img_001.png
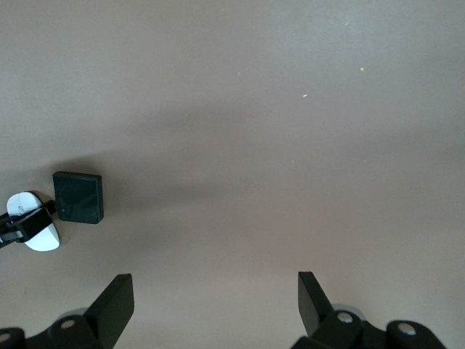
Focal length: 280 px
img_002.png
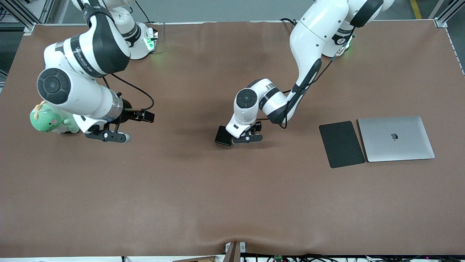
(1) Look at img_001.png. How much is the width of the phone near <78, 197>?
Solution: 7.6 centimeters
